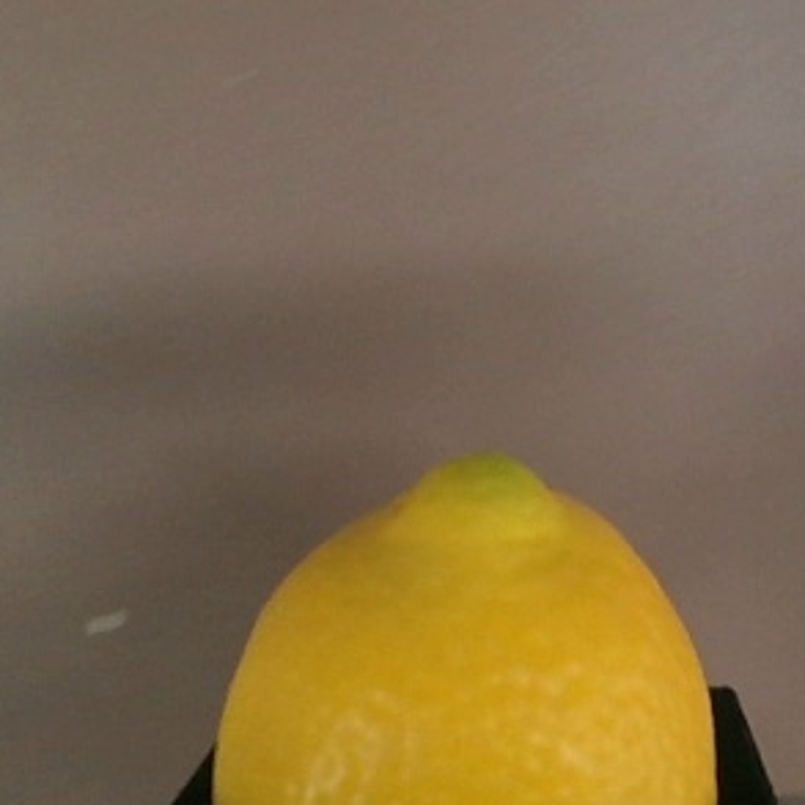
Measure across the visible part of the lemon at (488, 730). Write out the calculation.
Actual span ≈ 5.6 cm
Endpoints: (221, 730), (710, 730)
Span in the image = 710 - 221 = 489 px
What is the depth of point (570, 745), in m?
0.112
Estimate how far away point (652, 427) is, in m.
0.265
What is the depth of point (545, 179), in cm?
25.7
